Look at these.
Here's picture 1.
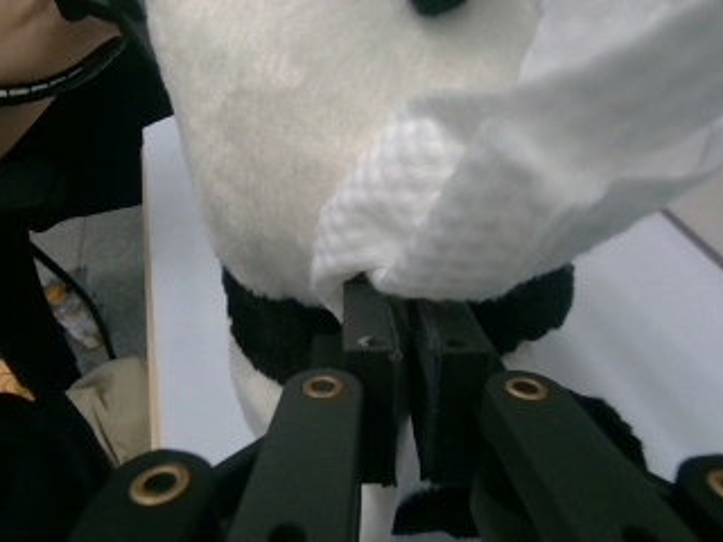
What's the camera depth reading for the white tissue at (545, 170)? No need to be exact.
8 cm
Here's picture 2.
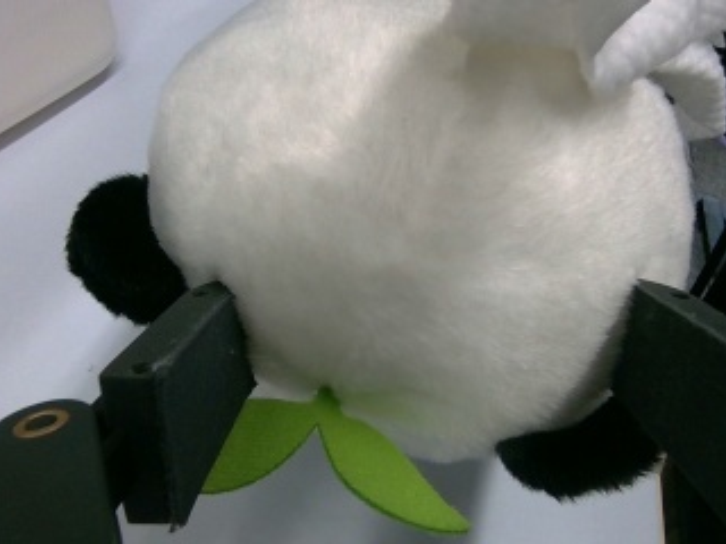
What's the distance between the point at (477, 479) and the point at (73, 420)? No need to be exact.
14 cm
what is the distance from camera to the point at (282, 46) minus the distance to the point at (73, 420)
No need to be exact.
2 cm
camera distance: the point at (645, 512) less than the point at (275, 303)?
No
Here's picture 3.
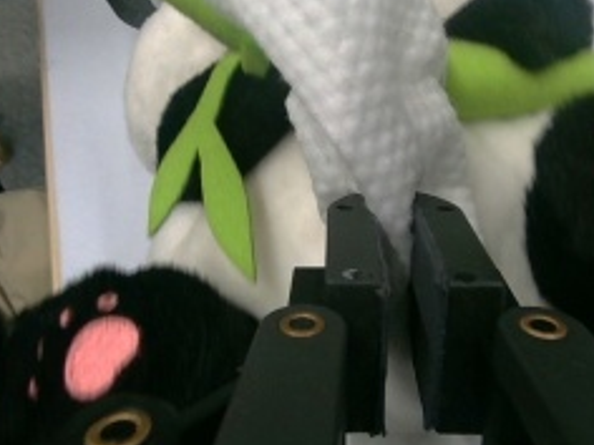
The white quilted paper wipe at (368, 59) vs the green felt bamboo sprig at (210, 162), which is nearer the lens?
The white quilted paper wipe
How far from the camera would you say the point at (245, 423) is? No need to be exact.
5 cm
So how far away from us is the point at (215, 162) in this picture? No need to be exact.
13 cm
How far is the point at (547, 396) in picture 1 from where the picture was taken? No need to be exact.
7 cm
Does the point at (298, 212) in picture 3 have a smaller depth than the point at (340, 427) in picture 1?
No
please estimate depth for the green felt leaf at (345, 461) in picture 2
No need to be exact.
9 cm
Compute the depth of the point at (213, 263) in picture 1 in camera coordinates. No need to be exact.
36 cm
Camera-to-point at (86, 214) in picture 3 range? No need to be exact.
26 cm
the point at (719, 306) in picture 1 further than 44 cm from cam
No
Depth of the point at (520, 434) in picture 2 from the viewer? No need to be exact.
9 cm
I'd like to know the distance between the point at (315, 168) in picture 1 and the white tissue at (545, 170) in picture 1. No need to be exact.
4 cm
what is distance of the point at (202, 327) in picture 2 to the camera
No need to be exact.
8 cm
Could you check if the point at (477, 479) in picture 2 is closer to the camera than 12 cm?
No
